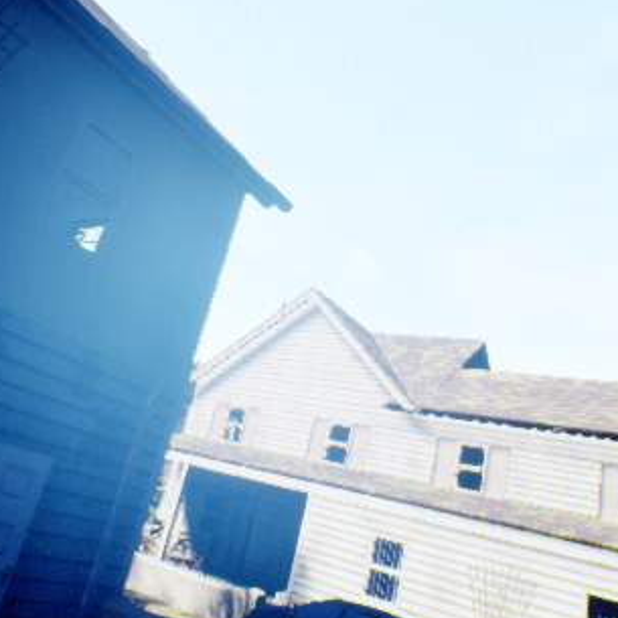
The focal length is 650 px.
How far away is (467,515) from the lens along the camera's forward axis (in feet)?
53.5

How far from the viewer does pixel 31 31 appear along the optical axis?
6907 millimetres

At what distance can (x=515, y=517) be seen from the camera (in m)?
16.9

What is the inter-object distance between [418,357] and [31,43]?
22775 mm

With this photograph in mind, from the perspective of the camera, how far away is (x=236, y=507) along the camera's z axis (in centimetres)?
2584

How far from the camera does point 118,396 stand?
8.23 m

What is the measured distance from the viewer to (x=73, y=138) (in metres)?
7.44

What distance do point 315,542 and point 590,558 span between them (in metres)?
6.84

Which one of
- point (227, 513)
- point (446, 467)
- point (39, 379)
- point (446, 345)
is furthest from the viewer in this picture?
point (446, 345)

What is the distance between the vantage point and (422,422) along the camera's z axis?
23.3 m

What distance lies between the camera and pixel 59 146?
24.0 ft

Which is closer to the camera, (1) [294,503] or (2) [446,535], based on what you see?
(2) [446,535]

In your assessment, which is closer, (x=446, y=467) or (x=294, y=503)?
(x=446, y=467)

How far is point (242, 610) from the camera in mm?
16697

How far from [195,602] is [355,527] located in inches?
180

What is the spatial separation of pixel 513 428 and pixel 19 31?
62.4 feet

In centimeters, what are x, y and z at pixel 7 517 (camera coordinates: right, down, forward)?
(-302, 205, 654)

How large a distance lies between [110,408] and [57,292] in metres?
1.66

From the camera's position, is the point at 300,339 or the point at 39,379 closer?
the point at 39,379

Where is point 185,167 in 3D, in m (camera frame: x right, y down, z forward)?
(-1.78, -2.05, 9.03)

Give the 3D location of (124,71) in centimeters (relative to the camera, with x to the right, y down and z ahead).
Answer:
(-234, -300, 783)

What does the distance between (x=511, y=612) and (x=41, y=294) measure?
12838mm

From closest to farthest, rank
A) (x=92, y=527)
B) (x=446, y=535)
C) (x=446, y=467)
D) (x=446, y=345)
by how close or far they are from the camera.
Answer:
1. (x=92, y=527)
2. (x=446, y=535)
3. (x=446, y=467)
4. (x=446, y=345)
